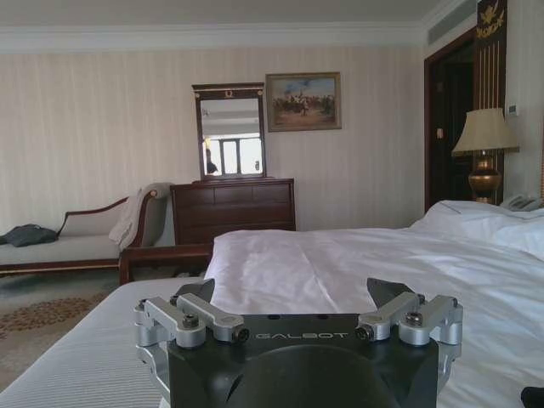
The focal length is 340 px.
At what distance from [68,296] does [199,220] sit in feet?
4.029

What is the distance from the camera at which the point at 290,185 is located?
3.217 meters

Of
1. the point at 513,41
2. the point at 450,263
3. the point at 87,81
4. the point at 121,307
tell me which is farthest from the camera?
the point at 87,81

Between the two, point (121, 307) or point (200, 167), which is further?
point (200, 167)

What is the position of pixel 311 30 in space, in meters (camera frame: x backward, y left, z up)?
(-3.545, -0.401, 1.903)

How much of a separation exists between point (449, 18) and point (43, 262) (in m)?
4.346

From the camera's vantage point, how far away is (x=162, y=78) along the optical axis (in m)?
3.465

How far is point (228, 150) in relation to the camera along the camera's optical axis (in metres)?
3.561

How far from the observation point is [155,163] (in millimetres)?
3540

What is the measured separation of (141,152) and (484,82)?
3249mm

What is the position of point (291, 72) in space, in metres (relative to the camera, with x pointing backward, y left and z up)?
(-3.576, -0.194, 1.458)

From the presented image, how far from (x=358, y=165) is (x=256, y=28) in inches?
71.35

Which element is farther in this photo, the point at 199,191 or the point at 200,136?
the point at 200,136

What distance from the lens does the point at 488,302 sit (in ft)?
2.451

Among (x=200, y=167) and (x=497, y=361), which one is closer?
(x=497, y=361)

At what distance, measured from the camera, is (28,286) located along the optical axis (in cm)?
302.1

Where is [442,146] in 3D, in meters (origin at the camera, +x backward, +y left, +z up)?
(-3.603, -1.819, 0.674)

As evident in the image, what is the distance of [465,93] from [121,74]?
3.566 m

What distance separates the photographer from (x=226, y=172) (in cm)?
358.6

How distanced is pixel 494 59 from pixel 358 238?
87.37 inches

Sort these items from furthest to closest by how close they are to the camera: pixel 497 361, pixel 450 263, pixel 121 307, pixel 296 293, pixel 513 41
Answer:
1. pixel 513 41
2. pixel 121 307
3. pixel 450 263
4. pixel 296 293
5. pixel 497 361

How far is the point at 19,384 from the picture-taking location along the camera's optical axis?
0.806 metres

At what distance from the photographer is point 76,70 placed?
11.092 feet
